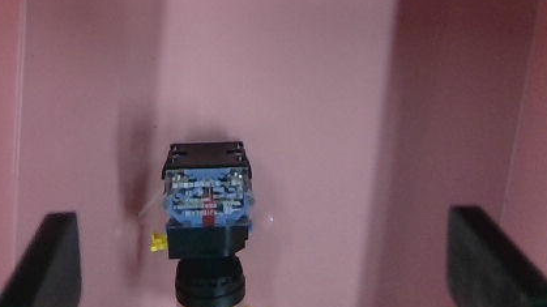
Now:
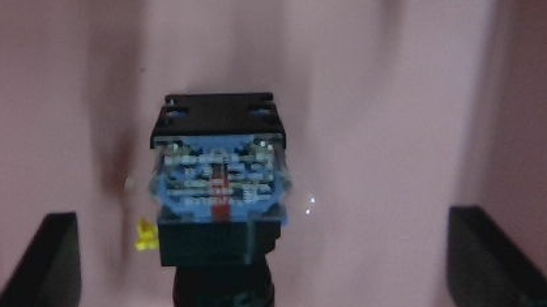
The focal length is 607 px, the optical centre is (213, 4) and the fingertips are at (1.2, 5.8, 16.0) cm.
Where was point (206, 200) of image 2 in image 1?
[199, 212]
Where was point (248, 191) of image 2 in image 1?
[226, 206]
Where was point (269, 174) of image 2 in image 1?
[240, 194]
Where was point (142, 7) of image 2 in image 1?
[156, 86]
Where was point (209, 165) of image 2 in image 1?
[201, 188]
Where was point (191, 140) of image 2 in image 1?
[189, 172]
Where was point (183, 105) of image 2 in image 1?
[183, 150]
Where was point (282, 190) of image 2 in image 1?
[249, 205]
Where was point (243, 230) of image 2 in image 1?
[223, 233]
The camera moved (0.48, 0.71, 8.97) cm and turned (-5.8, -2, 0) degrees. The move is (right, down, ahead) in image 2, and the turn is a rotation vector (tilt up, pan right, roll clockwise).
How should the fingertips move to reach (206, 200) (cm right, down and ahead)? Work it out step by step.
Match in image 1: (199, 212)
Lens distortion: small
Without the rotation = (199, 212) rotated by (5.8, 2, 0) degrees = (220, 145)
Parallax in y = 145 - 200 = -55 px
Pixels from centre = 145 - 4 = 141 px
Depth = (focal length · move down - pixels from centre · move ahead) / parallax = (607 · 0.71 - 141 · 8.97) / (-55) = (430.97 - 1264.77) / (-55) = -833.8 / (-55) = 15.2 cm
Right of the camera = (x - centre x) · depth / focal length = (206 - 213) · 15.2 / 607 = -0.2 cm
Down from the camera = (y - centre y) · depth / focal length = (200 - 4) · 15.2 / 607 = 4.9 cm
Offset = (right, down, depth) - fingertips = (-0.2, 4.9, 15.2) - (1.2, 5.8, 16.0) = (-1.4, -0.9, -0.8) cm
Between the fingers? maybe
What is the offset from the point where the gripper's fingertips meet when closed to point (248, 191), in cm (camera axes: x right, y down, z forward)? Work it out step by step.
Match in image 1: (226, 206)
Lens distortion: small
Without the rotation = (226, 206) rotated by (5.8, 2, 0) degrees = (247, 140)
Parallax in y = 140 - 191 = -51 px
Pixels from centre = 140 - 4 = 136 px
Depth = (focal length · move down - pixels from centre · move ahead) / parallax = (607 · 0.71 - 136 · 8.97) / (-51) = (430.97 - 1219.92) / (-51) = -788.95 / (-51) = 15.5 cm
Right of the camera = (x - centre x) · depth / focal length = (248 - 213) · 15.5 / 607 = 0.9 cm
Down from the camera = (y - centre y) · depth / focal length = (191 - 4) · 15.5 / 607 = 4.8 cm
Offset = (right, down, depth) - fingertips = (0.9, 4.8, 15.5) - (1.2, 5.8, 16.0) = (-0.3, -1.0, -0.5) cm
Between the fingers? maybe
